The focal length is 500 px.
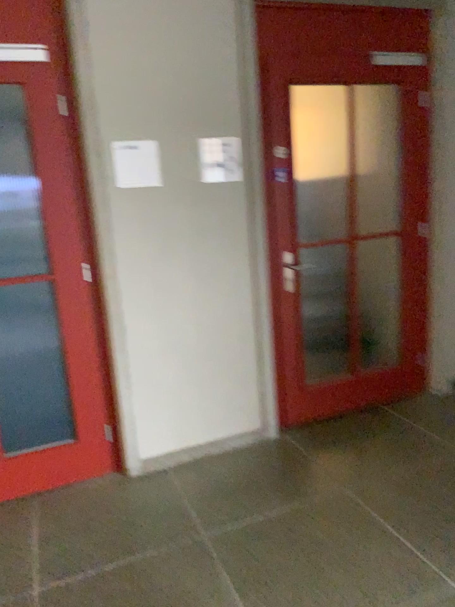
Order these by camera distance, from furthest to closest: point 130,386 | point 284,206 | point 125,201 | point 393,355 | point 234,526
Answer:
point 393,355 > point 284,206 > point 130,386 > point 125,201 > point 234,526

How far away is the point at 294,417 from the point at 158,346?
1.01 m

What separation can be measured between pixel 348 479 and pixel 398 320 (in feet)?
3.90

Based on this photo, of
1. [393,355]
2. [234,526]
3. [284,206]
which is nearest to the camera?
[234,526]

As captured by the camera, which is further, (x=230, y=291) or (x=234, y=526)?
(x=230, y=291)

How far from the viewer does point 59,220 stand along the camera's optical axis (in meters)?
2.42

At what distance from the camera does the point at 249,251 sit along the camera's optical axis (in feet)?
8.99

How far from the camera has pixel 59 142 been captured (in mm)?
2365

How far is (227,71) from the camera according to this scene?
255 centimetres

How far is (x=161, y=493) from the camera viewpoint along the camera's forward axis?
8.09 ft

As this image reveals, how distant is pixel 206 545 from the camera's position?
207 centimetres

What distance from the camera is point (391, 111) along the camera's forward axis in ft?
10.6

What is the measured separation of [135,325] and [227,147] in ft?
3.41

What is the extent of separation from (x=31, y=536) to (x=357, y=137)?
305 cm

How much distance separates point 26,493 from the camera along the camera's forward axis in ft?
8.43

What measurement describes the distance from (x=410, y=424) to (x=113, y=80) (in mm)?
2489

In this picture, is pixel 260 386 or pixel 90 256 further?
pixel 260 386

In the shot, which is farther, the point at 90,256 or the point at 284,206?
the point at 284,206

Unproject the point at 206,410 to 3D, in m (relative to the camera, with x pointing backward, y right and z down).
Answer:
(-2.83, -0.11, 0.64)

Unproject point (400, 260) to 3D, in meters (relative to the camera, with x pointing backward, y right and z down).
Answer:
(-3.17, 1.10, -0.23)

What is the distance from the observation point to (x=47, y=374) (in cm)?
250

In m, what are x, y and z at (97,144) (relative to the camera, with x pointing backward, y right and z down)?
(-2.37, -0.61, -0.72)

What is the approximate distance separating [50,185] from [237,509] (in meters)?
1.74
